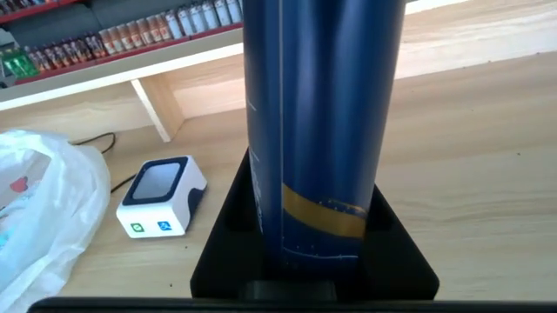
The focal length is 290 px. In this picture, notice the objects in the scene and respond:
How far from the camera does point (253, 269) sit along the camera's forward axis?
2.73 inches

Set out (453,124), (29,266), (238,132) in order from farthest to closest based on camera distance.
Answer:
(238,132)
(453,124)
(29,266)

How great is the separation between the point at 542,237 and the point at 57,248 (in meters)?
0.58

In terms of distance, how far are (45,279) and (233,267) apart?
1.449 feet

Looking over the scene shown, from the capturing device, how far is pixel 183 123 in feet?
2.36

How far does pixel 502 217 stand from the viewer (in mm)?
321

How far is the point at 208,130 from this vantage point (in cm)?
66.1

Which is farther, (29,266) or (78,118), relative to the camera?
(78,118)

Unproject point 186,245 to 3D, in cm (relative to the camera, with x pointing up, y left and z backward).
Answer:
(-12.4, 12.7, -39.5)

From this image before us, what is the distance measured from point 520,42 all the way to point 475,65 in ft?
0.26

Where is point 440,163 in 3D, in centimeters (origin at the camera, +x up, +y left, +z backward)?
(-1.1, -23.2, -40.9)

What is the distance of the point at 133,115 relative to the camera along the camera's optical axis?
29.12 inches

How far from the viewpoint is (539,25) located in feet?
1.75

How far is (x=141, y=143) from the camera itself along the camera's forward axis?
699mm

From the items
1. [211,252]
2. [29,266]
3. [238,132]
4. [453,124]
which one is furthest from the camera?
[238,132]

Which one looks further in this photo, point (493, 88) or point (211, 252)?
point (493, 88)

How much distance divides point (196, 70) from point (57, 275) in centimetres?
46.2

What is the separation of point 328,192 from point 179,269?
0.36m

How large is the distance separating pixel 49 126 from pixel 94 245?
0.54m

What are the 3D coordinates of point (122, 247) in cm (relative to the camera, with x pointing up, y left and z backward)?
(-13.5, 23.1, -42.1)

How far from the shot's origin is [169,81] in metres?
0.68

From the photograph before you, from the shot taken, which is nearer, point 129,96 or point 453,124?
point 453,124

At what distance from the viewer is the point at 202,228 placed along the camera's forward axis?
0.41 m
